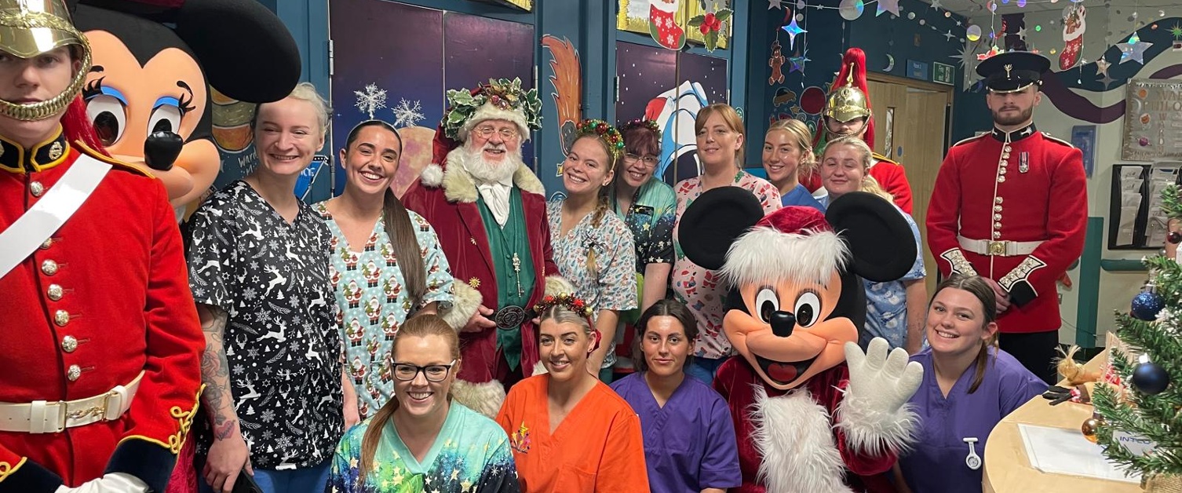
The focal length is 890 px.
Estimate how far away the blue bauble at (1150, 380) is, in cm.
141.0
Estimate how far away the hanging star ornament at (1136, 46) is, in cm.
659.4
